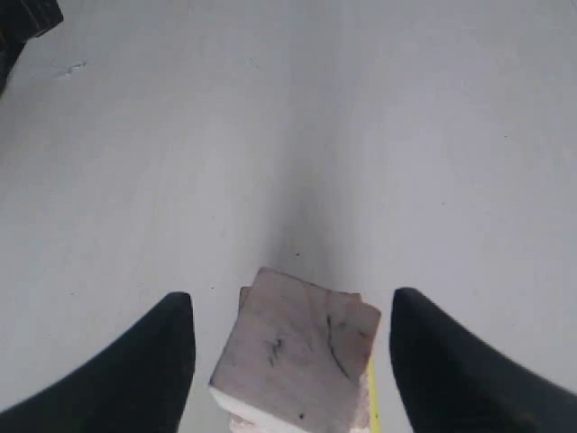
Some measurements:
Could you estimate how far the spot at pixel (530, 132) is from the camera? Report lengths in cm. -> 49.1
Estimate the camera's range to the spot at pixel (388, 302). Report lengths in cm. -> 37.9
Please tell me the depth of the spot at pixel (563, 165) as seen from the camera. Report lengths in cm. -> 46.8
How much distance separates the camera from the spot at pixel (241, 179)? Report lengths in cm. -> 44.1
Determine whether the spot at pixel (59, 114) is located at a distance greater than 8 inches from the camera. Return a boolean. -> True
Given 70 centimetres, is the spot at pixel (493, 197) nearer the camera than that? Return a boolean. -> True
